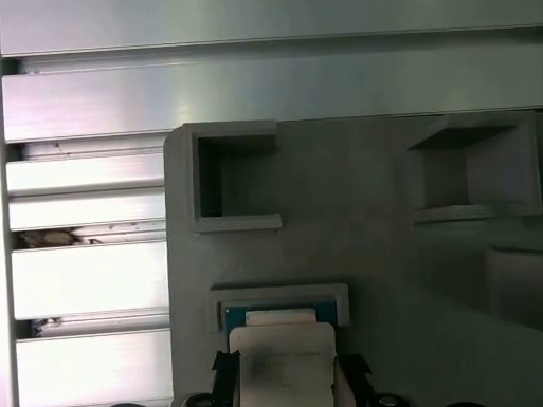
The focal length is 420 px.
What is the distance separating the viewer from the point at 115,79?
7.48 inches

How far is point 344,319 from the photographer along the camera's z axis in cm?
17.1

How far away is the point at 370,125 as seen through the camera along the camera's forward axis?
0.19 metres

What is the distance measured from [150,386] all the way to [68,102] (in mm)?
134

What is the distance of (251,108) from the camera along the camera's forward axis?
19.2cm

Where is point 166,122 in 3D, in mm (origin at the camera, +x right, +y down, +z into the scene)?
(-48, -37, 190)

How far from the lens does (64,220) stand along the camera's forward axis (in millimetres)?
187

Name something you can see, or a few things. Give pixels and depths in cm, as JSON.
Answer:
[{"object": "fixture", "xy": [370, 237], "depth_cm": 18.5}, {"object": "cpu", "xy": [284, 374], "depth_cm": 16.6}]

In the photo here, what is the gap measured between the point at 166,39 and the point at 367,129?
10.1 centimetres

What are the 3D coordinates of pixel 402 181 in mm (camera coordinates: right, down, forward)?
(58, -10, 187)

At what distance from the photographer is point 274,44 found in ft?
0.64

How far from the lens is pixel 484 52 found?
20.0 cm

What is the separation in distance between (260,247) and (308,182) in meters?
0.04

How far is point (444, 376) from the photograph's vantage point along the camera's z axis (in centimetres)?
18.4

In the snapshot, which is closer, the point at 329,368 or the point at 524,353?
the point at 329,368

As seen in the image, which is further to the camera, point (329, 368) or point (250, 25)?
point (250, 25)

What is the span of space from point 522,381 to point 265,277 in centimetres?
12.5
